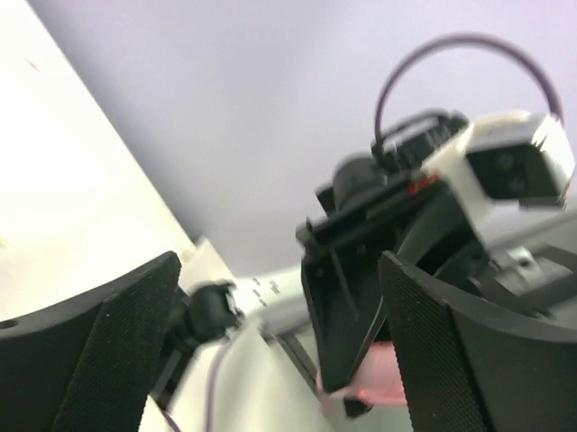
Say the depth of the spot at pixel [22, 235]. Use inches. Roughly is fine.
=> 18
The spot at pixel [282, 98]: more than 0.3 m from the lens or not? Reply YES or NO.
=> YES
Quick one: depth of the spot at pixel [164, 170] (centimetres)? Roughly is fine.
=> 79
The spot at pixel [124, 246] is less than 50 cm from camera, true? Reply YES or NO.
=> NO
